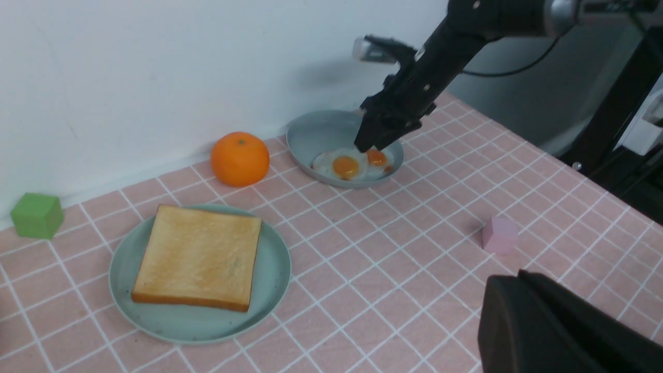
point (267,49) depth from viewpoint ... 632 mm
point (262,147) depth from viewpoint ... 618 mm
point (123,95) depth from viewpoint ... 525 mm
point (499,63) depth from viewpoint ... 1164 mm
point (23,223) depth from viewpoint ... 490 mm
point (166,355) depth from viewpoint ... 434 mm
point (46,114) range from camera ... 480 mm
estimated 3D distance, point (267,49) to point (46,114) ... 278 mm
